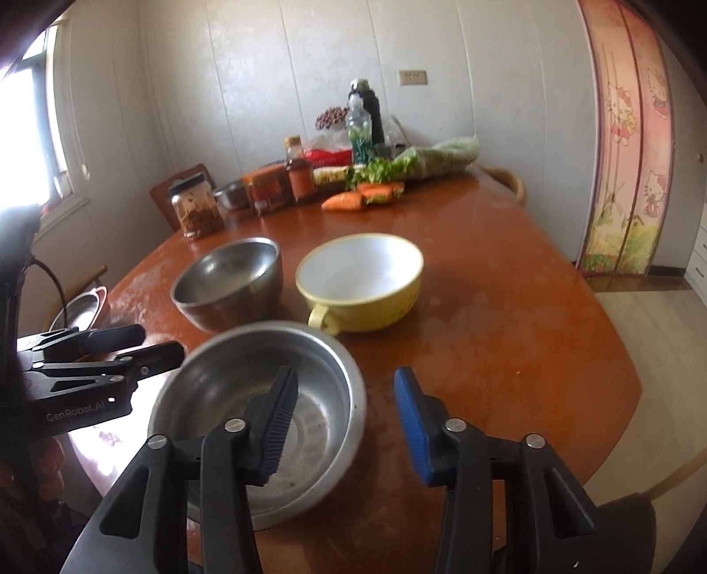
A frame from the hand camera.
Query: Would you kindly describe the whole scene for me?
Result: A reddish-brown wooden table stands in a room with pale walls, with a window on the left and a pink patterned folding door on the right. Metal bowls and a yellow bowl with a white inside sit on the table, while jars, bottles, carrots and leafy greens are gathered toward the back. Black gripper fingers with blue pads reach in from the bottom, and another black gripper is visible on the left.
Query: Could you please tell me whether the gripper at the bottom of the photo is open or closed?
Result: The gripper is open.
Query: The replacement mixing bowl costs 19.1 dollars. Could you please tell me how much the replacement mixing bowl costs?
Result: 19.1 dollars
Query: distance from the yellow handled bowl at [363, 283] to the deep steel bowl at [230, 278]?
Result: 14.3 centimetres
